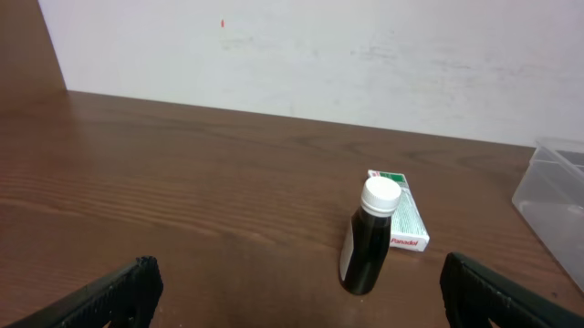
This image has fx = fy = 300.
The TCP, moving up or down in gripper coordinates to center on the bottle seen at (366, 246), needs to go 10.0 cm down.
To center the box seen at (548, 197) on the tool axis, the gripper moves 31.8 cm right and 12.6 cm down.
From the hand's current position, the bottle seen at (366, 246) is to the right.
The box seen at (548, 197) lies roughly 41.8 cm from the fingertips.
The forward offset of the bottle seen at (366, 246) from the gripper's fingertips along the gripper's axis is 12.3 cm.
